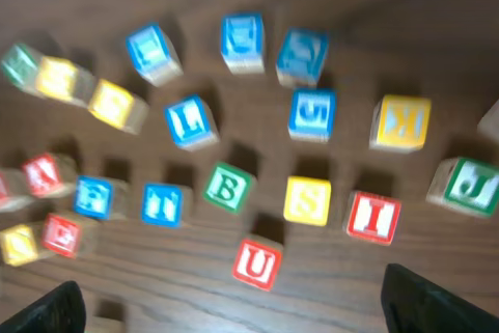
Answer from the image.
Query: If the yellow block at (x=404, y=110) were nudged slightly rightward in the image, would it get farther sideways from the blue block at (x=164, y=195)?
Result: yes
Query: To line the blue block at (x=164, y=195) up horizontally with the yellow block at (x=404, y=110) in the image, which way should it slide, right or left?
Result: right
